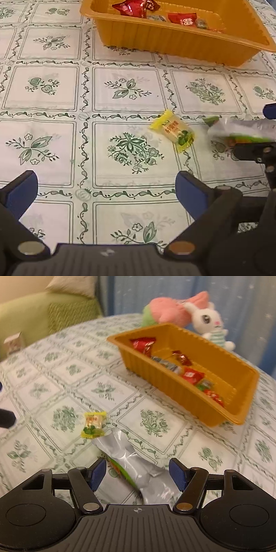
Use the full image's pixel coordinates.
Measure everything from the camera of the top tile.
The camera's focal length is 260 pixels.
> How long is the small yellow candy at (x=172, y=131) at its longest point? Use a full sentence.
The physical length of the small yellow candy at (x=172, y=131) comes to roughly 0.046 meters.
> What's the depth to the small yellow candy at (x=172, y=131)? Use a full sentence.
Relative to the camera, the small yellow candy at (x=172, y=131) sits at a depth of 0.249 meters.
